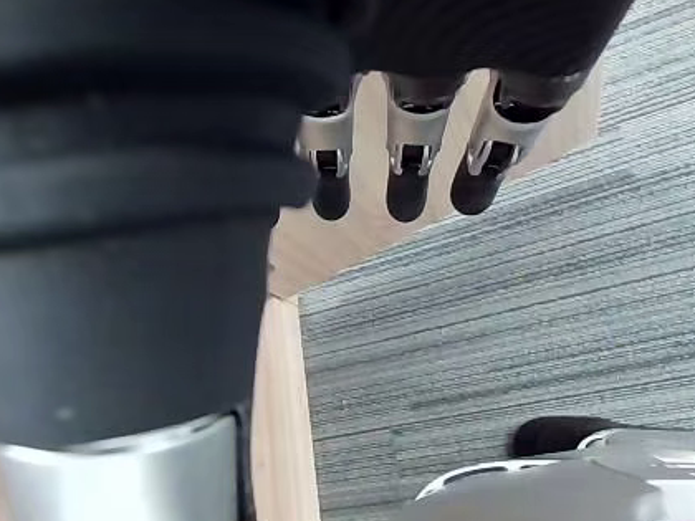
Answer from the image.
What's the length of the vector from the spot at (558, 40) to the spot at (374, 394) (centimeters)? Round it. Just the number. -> 62
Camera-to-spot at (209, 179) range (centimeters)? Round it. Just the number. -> 5
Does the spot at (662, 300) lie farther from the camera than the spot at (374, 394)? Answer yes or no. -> No
